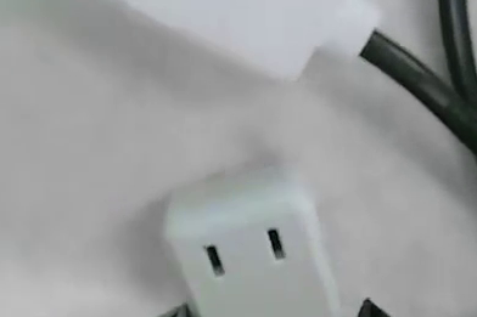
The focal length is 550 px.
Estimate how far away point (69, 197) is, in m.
0.128
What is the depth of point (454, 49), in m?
0.112
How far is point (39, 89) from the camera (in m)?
0.119
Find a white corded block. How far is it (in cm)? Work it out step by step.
Pixel: (242, 232)
Endpoints: (195, 312), (328, 264)
Size in the image = √((328 - 195)² + (312 - 264)²) = 141 px
True size ≈ 3.0 cm
Distance from the camera = focal length × true size / size in the image = 550 × 3.0 / 141 = 11.7 cm
